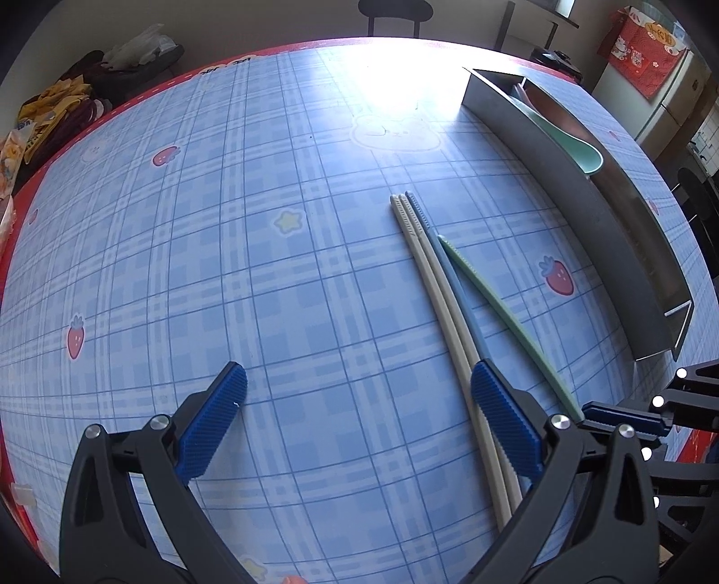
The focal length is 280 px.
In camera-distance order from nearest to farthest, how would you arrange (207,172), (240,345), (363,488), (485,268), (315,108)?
(363,488) < (240,345) < (485,268) < (207,172) < (315,108)

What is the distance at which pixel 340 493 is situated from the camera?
3.81 inches

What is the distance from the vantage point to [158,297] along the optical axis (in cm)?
12.6

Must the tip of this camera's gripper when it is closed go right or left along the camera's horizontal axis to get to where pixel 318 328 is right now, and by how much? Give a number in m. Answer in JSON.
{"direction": "left", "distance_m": 0.018}

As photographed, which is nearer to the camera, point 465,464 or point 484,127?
point 465,464

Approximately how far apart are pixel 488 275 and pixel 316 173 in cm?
11.9

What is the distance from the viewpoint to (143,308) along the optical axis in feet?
0.404

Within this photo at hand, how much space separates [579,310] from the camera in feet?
0.442

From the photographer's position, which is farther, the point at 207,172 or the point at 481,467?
the point at 207,172

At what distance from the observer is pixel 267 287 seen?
5.19 inches

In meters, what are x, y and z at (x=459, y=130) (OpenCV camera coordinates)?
(0.082, -0.130, 0.191)

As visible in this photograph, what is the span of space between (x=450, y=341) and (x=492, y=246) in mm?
65

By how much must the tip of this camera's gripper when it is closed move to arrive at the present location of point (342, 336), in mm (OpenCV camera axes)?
(-8, -13, -6)

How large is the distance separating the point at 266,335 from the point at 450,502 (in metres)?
0.118

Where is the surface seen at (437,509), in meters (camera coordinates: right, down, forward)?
(0.036, 0.102, 0.094)

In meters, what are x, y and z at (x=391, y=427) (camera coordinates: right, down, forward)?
(0.014, 0.061, 0.110)

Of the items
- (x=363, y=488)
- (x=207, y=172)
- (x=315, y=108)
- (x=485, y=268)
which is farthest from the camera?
(x=315, y=108)

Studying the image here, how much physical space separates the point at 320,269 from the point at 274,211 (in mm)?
47

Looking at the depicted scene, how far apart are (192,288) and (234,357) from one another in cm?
4.6

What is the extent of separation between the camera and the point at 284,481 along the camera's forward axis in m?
0.097

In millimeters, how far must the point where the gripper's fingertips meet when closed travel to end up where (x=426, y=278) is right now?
53

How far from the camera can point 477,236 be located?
15.0 cm

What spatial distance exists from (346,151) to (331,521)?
0.212 m

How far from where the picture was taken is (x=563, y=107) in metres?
0.170

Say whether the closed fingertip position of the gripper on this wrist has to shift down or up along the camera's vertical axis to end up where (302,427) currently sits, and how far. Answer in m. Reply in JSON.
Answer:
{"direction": "down", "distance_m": 0.026}

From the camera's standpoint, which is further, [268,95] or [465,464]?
[268,95]

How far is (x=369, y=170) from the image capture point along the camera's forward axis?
165 mm
